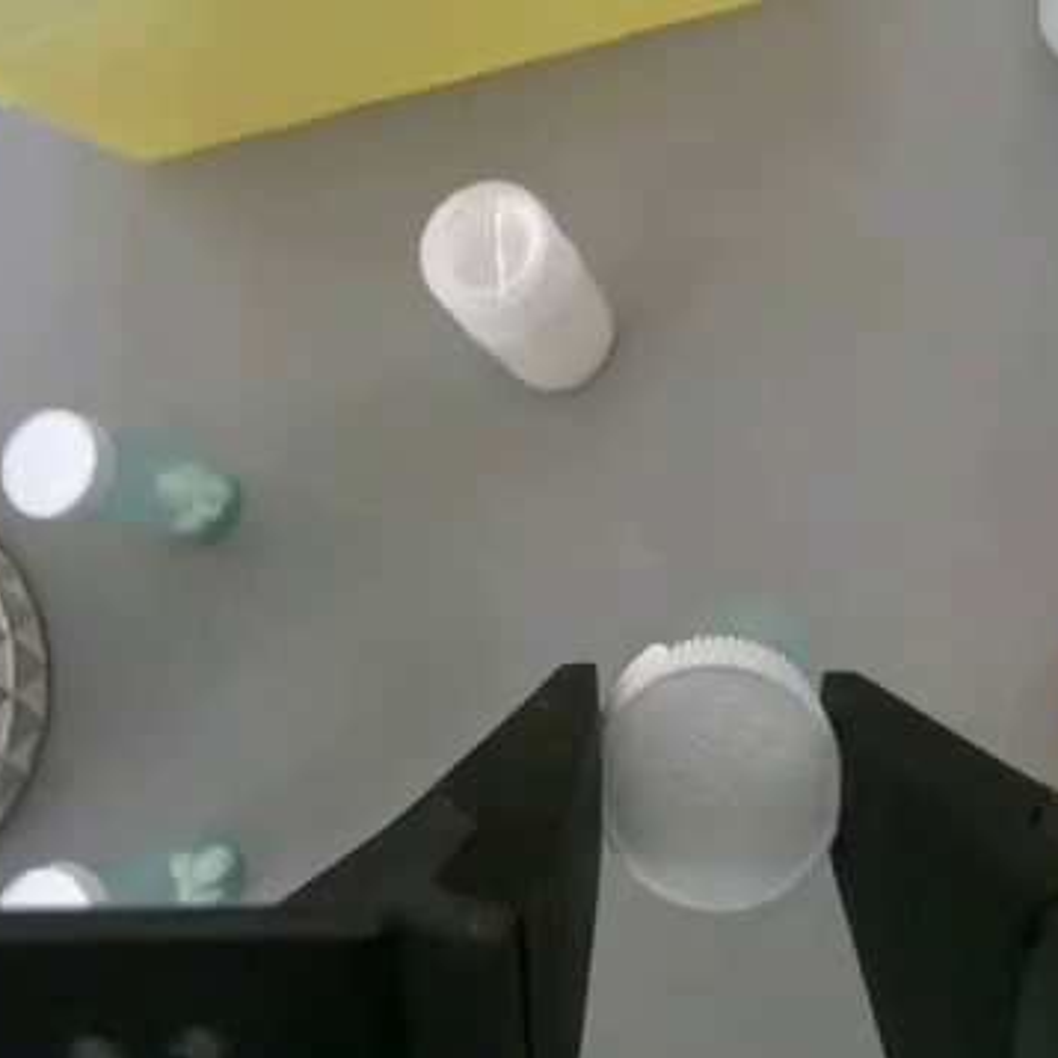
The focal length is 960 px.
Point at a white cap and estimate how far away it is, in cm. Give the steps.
Pixel: (715, 777)
Endpoints: (721, 635), (721, 911)
Span in pixels = 911 - 635 = 276 px
Actual span ≈ 2.9 cm
Distance = focal length * actual span / span in pixels = 960 * 2.9 / 276 = 10.1 cm
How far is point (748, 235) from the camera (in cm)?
25.1
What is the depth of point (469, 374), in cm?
26.3
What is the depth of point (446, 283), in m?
0.198
